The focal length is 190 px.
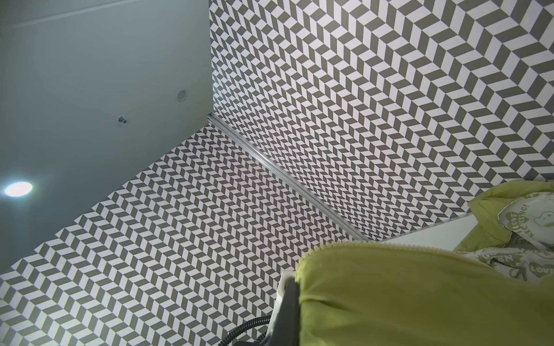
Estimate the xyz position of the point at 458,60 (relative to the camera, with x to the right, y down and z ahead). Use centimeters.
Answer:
(31.7, -21.1, 36.6)

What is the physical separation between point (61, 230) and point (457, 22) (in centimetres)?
115.9

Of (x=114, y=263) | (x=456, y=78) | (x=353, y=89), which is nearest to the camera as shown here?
(x=456, y=78)

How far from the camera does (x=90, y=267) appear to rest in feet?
2.074

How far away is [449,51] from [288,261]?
80.4 cm

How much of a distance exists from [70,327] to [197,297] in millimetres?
346

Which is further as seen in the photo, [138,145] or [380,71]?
[138,145]

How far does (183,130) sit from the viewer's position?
0.805 metres

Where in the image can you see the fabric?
(420, 299)

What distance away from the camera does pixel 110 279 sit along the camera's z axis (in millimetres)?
640

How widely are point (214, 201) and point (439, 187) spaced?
80.5 cm

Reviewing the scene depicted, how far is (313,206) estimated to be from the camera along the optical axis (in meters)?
0.961

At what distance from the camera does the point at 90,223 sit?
2.178 feet

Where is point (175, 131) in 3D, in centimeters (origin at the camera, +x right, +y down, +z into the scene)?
(-45.9, -17.9, 77.5)

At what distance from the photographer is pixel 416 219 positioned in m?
0.706

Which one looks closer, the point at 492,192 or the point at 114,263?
the point at 492,192

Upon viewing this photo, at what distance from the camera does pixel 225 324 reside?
710 mm

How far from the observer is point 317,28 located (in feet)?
1.504
